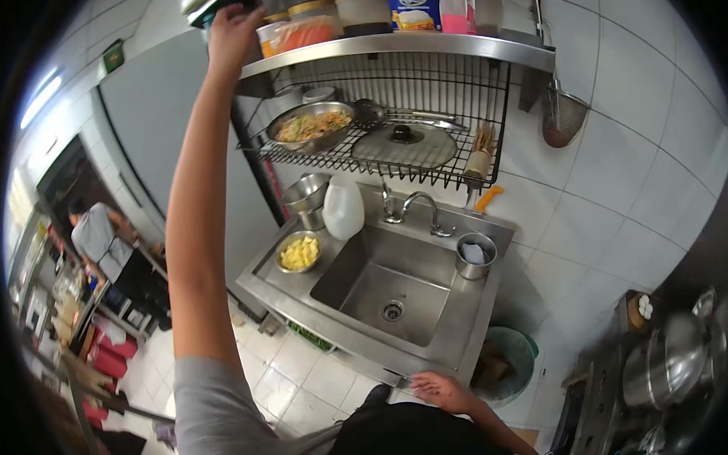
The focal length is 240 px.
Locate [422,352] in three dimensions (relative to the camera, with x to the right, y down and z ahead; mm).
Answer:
(177, 384, 665)

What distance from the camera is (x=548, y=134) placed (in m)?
0.412

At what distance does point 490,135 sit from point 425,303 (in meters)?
0.789

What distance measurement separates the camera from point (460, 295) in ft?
2.552

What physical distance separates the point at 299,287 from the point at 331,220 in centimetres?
29.1

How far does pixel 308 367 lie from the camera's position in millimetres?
1297

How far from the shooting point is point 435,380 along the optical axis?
429 mm

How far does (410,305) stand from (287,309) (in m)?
0.562

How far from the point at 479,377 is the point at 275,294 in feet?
3.108

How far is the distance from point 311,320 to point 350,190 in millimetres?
502

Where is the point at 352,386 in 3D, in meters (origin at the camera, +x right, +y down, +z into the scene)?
(-0.079, 0.919, 1.201)

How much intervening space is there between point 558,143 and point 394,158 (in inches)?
16.33

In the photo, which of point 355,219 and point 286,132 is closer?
point 286,132

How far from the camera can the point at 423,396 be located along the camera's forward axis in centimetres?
40.0

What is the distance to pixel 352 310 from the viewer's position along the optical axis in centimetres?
116.7

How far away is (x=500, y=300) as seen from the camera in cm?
97.7

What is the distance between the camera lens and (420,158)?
567mm

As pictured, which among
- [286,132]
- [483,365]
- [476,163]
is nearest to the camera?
[476,163]

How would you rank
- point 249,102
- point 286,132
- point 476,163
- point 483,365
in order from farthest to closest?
1. point 483,365
2. point 249,102
3. point 286,132
4. point 476,163

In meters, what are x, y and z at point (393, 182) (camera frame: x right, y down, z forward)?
(0.119, -0.182, 0.964)

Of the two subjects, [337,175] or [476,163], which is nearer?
[476,163]

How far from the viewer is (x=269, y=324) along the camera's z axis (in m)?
1.423
